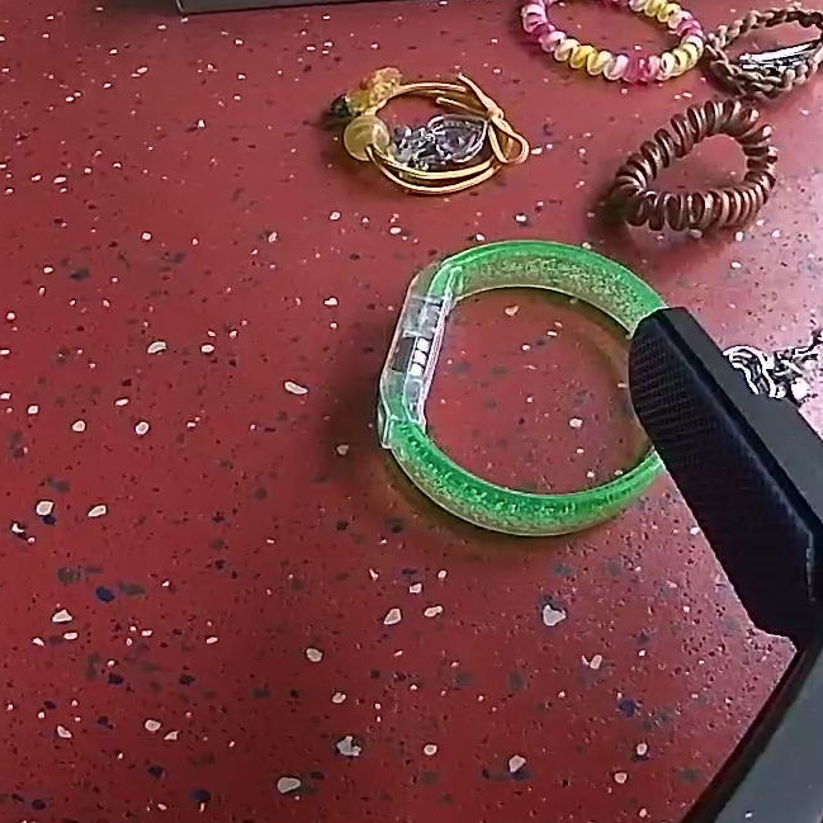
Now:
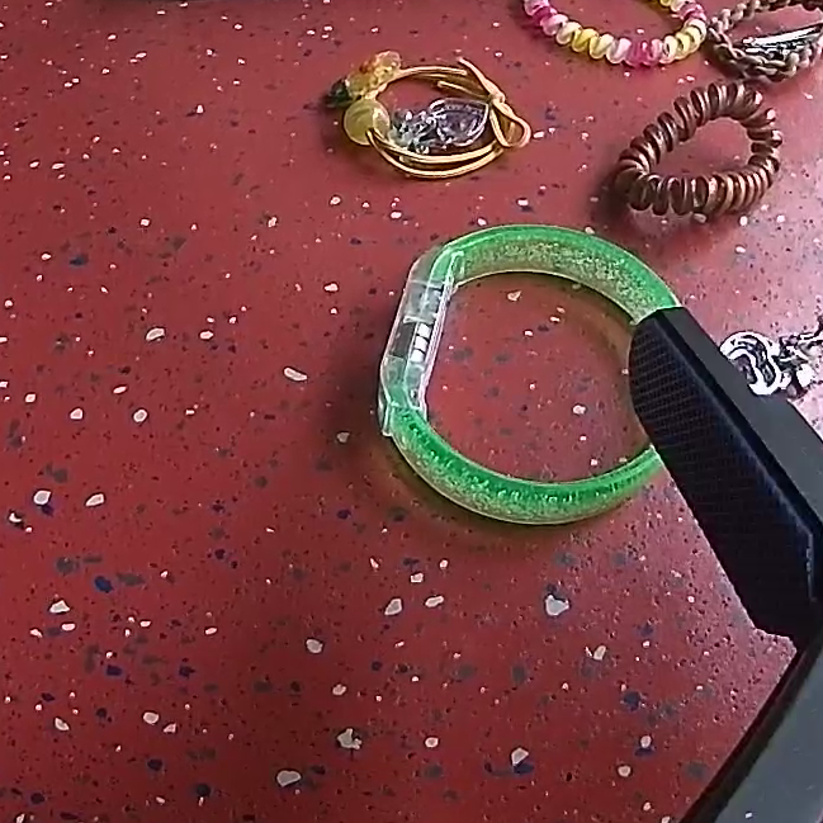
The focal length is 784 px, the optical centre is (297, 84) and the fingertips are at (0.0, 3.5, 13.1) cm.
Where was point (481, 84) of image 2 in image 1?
[479, 100]
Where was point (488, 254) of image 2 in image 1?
[487, 269]
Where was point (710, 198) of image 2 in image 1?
[706, 214]
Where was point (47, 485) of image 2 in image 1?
[49, 495]
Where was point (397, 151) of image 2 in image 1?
[396, 167]
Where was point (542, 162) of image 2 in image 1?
[539, 178]
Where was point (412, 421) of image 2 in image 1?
[411, 434]
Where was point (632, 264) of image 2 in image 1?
[628, 279]
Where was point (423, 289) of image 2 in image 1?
[421, 304]
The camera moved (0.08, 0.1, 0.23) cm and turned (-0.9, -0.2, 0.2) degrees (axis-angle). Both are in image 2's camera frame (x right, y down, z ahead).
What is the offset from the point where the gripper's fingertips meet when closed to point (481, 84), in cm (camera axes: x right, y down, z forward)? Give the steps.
In image 1: (479, 100)
Lens distortion: small
Corrected for the turn = (479, 100) rotated by (0.9, 0.2, -0.2) degrees = (482, 87)
Disparity in y = 87 − 84 = 3 px, too small to triangulate
Depth by eye ≈ 24.5 cm
Right of the camera = (x − centre x) × depth ÷ focal length = (481 − 297) × 24.5 ÷ 784 = 5.8 cm
Down from the camera = (y − centre y) × depth ÷ focal length = (84 − 84) × 24.5 ÷ 784 = 0.0 cm
Offset = (right, down, depth) − fingertips = (5.8, 0.0, 24.5) − (0.0, 3.5, 13.1) = (5.8, -3.5, 11.4) cm
Would the fingertips close on that exact spot? no
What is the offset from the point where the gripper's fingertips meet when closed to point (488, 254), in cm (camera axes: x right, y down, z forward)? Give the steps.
In image 1: (487, 269)
Lens distortion: small
Corrected for the turn = (487, 269) rotated by (0.9, 0.2, -0.2) degrees = (490, 256)
Disparity in x = 490 − 488 = 2 px, too small to triangulate
Depth by eye ≈ 18.7 cm
Right of the camera ≈ 4.7 cm
Down from the camera ≈ 4.2 cm
Offset = (right, down, depth) − fingertips = (4.7, 4.2, 18.7) − (0.0, 3.5, 13.1) = (4.7, 0.7, 5.6) cm
Would the fingertips close on that exact spot? no
